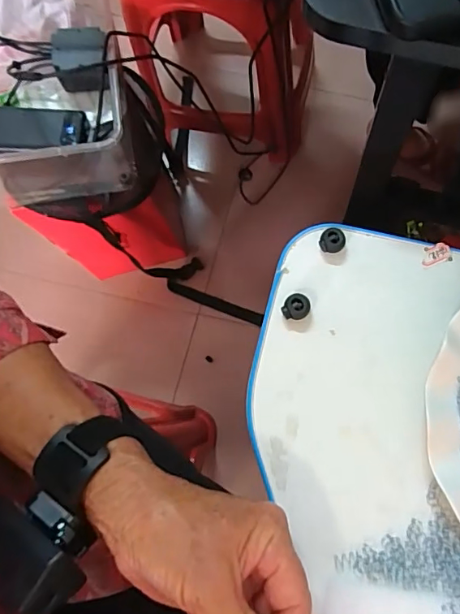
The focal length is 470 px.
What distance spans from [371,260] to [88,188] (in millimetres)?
498

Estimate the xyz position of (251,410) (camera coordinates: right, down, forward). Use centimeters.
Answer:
(2.0, 6.8, 31.9)

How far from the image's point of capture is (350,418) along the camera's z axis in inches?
12.07

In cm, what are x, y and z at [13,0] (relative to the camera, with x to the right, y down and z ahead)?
(-47.3, -70.9, 114.7)

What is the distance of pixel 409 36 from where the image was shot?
0.826 ft

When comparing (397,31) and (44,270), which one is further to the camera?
(44,270)

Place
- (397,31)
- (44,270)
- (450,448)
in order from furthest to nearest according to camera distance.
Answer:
(44,270)
(450,448)
(397,31)

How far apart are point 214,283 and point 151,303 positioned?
0.457ft

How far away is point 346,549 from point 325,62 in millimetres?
1123

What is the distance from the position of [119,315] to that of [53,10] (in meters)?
0.663

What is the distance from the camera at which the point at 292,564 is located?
256 mm

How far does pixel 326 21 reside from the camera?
0.866 ft

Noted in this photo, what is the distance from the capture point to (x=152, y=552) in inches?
9.81

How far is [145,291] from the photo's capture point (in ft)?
3.409

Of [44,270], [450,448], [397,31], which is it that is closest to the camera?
[397,31]

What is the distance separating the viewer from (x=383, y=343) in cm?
31.5

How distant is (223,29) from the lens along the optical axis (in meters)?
1.163

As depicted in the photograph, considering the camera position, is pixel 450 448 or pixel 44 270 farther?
pixel 44 270

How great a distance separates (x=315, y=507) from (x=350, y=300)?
13.6cm

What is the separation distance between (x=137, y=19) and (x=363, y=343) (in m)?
0.751

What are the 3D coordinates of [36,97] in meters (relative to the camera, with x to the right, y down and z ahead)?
(-0.283, -0.329, 0.774)

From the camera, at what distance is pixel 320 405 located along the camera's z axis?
1.026 feet
